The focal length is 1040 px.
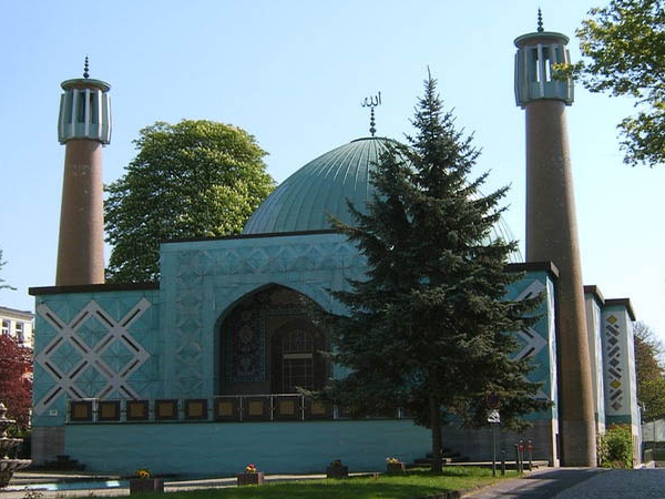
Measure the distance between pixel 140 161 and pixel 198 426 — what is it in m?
22.3

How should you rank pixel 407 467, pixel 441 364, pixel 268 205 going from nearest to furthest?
pixel 441 364, pixel 407 467, pixel 268 205

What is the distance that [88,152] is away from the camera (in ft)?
139

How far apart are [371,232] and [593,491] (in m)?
9.25

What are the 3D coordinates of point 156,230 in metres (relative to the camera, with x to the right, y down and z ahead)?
(-8.14, -0.90, 48.21)

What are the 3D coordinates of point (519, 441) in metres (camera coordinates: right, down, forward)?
(5.42, 5.58, 30.27)

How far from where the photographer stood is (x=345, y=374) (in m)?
31.9

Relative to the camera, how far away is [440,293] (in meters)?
22.3

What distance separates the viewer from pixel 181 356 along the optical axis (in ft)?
111

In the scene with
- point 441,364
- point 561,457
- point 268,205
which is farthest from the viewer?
point 268,205

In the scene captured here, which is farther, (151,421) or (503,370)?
(151,421)

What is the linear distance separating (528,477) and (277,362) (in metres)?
12.8

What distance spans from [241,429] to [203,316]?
4916 mm

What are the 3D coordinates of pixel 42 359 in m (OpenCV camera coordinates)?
(-9.73, 3.70, 34.88)

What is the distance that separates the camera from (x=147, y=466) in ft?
101

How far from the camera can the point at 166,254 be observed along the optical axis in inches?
1369

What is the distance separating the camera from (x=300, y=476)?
27353mm

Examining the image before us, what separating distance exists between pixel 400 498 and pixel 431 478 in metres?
4.25

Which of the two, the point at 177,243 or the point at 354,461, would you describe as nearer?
the point at 354,461

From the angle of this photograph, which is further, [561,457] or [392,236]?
[561,457]

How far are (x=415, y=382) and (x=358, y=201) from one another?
14.0m

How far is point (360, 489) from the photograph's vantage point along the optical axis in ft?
60.1

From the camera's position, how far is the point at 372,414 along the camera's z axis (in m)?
23.9
